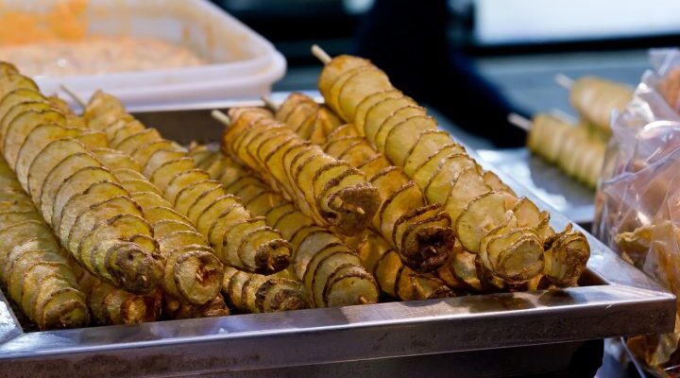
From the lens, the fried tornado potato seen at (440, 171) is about 97.6 cm away.
